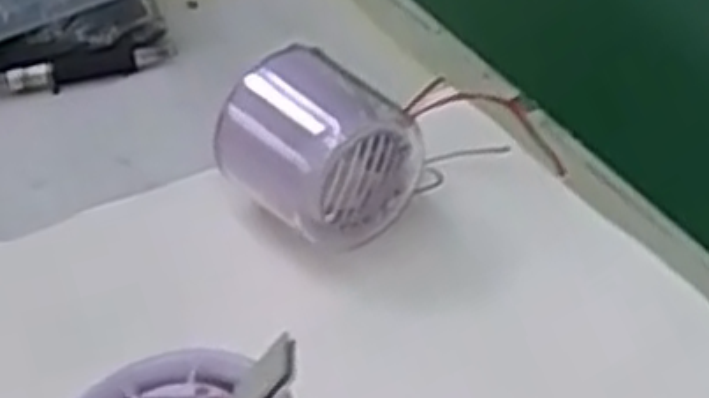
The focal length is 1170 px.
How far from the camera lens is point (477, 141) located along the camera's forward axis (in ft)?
1.514

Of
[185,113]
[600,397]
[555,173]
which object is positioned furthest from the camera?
[185,113]

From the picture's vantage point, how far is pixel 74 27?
0.557 meters

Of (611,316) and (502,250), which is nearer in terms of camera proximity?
(611,316)

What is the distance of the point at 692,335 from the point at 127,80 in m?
0.300

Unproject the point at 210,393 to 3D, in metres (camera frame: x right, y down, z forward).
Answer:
(-0.036, 0.049, 0.306)

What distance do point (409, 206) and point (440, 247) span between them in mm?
24

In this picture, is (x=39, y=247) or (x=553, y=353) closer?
(x=553, y=353)

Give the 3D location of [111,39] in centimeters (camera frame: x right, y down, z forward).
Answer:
(-11.5, -7.6, 56.5)

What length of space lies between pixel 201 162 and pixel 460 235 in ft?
0.391

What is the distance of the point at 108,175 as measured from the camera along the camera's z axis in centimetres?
48.3

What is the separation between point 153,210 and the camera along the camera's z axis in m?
0.465

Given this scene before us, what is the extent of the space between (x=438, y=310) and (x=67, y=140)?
19.7 centimetres

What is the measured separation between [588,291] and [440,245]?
0.199ft

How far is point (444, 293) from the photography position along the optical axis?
407mm

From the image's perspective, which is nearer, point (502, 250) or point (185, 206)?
point (502, 250)

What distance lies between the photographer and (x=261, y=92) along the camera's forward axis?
42.2cm

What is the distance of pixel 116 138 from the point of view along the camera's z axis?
19.94 inches

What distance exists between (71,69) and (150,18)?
1.75 inches

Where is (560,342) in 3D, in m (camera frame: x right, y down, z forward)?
(0.066, 0.046, 0.379)

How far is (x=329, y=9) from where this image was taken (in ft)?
2.052

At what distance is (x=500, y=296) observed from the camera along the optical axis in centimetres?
40.1

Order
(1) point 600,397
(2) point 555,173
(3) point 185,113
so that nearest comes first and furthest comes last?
(1) point 600,397
(2) point 555,173
(3) point 185,113
